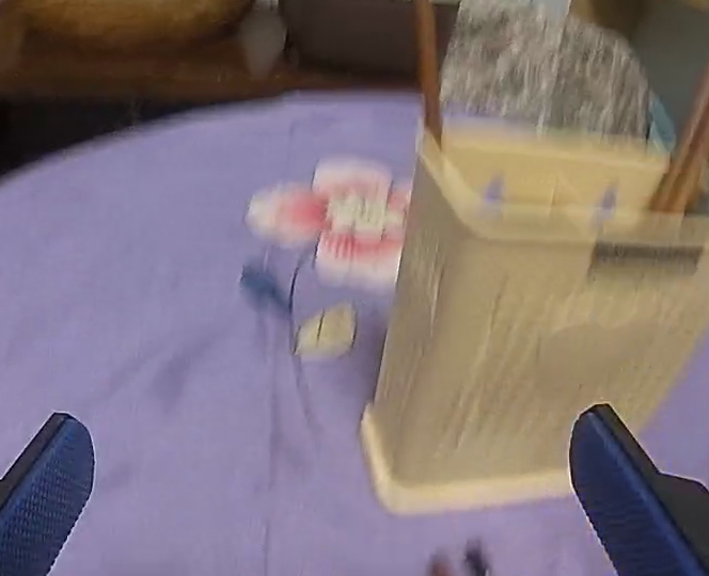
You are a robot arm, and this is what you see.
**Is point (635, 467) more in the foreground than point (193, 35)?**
Yes.

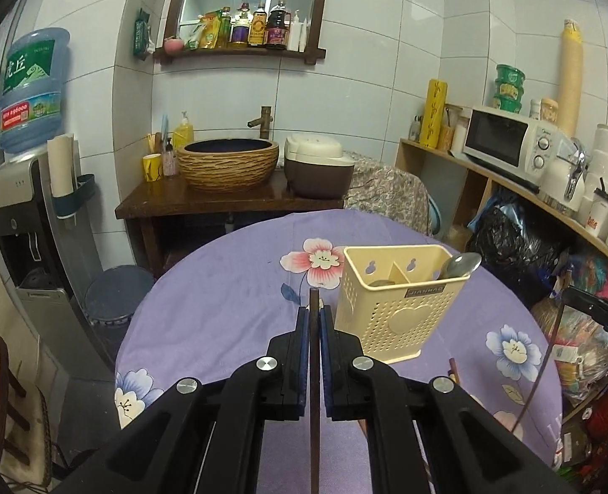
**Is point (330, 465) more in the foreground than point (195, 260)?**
Yes.

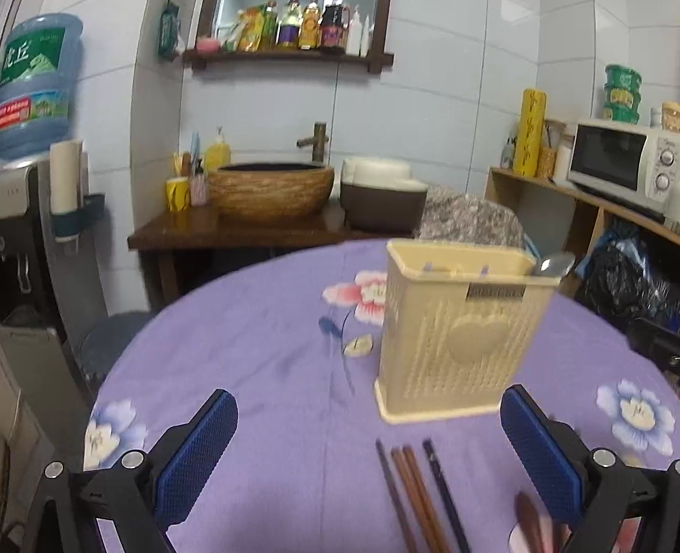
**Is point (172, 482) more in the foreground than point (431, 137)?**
Yes.

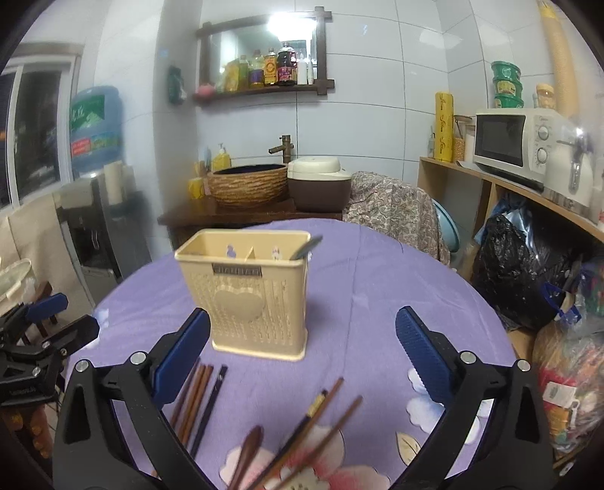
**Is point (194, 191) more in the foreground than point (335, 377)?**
No.

